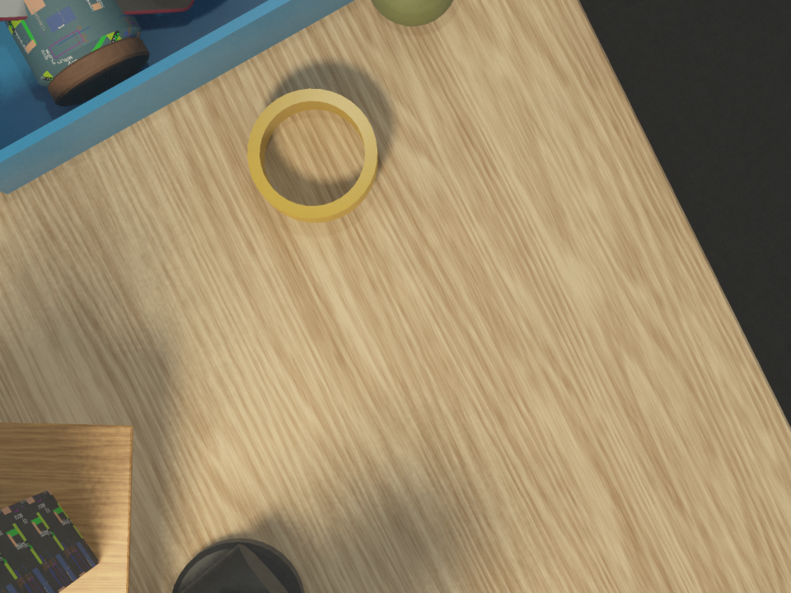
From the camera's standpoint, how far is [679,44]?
2.06m

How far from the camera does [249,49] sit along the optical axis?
4.308ft

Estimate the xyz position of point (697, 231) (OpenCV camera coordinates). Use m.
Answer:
(0.344, -0.074, 2.059)

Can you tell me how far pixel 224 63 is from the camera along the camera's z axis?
131.6cm

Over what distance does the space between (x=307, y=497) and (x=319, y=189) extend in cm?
23.0

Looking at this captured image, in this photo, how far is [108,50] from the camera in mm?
1270

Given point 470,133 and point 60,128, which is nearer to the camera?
point 60,128

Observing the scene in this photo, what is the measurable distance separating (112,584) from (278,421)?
22.5 cm

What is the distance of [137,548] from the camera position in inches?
52.75

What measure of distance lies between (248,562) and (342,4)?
1.376 feet

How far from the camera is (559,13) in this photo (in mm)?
1351

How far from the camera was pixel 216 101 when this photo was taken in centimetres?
134.9

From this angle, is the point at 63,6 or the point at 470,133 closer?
the point at 63,6

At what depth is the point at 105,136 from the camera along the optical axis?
1335mm

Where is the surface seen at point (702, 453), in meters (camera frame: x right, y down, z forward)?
(0.228, 0.117, 1.342)

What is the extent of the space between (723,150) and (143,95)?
3.160ft
